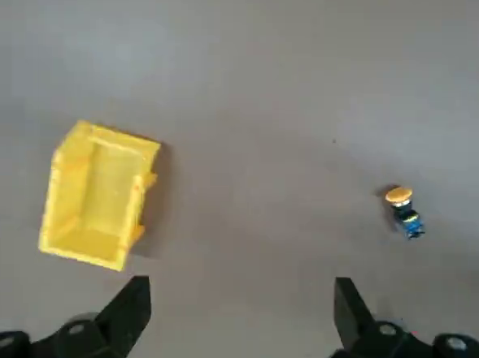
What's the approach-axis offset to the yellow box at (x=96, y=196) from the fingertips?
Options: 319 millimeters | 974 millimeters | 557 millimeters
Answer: 319 millimeters
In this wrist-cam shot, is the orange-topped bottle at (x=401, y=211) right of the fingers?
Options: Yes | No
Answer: Yes
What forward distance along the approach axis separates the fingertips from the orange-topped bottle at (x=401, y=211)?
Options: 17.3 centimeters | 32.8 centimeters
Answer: 32.8 centimeters
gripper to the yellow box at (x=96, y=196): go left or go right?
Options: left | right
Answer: left
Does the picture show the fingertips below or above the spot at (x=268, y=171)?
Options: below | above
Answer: below
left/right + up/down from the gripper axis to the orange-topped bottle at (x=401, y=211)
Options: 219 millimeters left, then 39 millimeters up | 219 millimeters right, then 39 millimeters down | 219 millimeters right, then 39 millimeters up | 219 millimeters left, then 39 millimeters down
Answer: 219 millimeters right, then 39 millimeters down
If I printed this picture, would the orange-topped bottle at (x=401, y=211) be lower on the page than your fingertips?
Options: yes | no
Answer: no
